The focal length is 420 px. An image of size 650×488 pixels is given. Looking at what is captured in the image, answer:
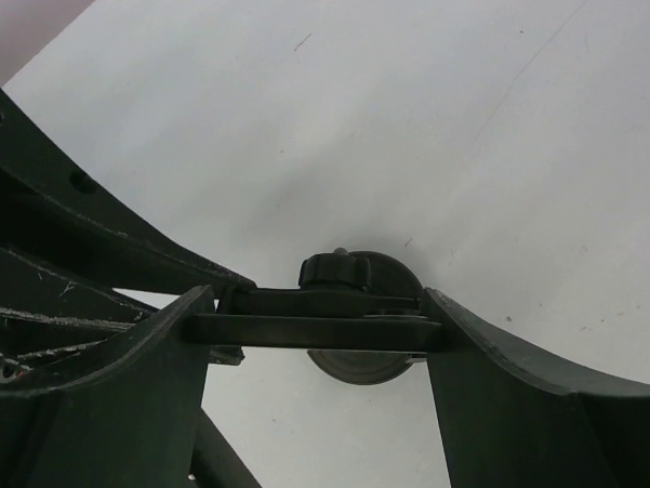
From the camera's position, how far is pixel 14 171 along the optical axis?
129 mm

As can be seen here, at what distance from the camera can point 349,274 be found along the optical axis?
0.177 m

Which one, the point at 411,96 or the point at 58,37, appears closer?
the point at 411,96

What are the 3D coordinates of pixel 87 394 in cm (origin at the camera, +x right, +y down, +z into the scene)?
(-3.8, 2.4, 6.6)

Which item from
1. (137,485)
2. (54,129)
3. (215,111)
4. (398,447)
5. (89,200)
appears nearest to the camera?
(137,485)

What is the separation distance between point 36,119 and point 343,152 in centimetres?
36.0

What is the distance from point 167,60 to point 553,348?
0.480 m

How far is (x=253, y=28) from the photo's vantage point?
45.8 centimetres

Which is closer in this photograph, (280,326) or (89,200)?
(280,326)

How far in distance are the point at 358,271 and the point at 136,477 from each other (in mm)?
114

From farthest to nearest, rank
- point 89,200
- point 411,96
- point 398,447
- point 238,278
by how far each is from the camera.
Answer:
1. point 411,96
2. point 398,447
3. point 238,278
4. point 89,200

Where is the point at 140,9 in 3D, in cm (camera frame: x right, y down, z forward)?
(-21.6, -27.4, 48.9)

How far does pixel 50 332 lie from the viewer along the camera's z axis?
0.149 metres

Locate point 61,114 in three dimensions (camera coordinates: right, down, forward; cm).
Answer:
(-30.0, -14.7, 47.5)

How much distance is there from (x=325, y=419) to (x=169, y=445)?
0.919 ft

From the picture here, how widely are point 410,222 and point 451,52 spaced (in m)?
0.177

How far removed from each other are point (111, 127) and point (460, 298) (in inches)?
15.83

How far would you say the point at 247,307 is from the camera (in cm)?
16.7

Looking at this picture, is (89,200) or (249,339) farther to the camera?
(89,200)

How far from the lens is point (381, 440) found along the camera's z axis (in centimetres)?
34.8

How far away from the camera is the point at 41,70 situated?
19.43 inches

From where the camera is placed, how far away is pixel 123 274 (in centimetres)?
15.5

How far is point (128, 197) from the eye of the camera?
43.7 centimetres
